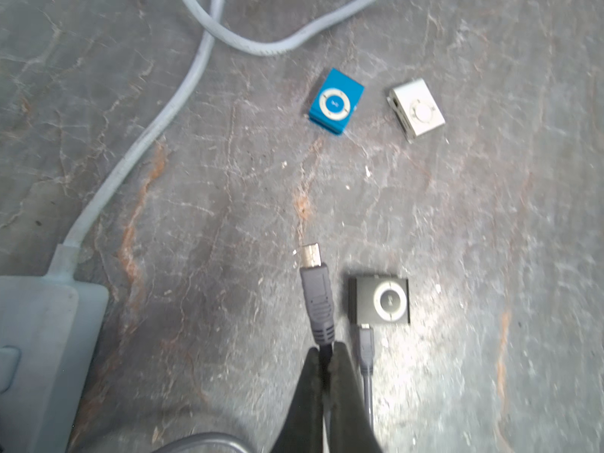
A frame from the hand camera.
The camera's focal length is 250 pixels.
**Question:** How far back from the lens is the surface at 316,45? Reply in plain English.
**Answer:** Estimated at 7.8 inches.

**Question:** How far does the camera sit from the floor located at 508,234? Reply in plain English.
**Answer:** Estimated at 7.3 inches.

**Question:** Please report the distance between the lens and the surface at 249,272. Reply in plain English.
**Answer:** 6.8 inches, roughly.

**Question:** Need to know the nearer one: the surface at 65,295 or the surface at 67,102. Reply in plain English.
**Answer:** The surface at 65,295, I think.

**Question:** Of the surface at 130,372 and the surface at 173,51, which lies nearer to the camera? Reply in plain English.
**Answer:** The surface at 130,372 is nearer.

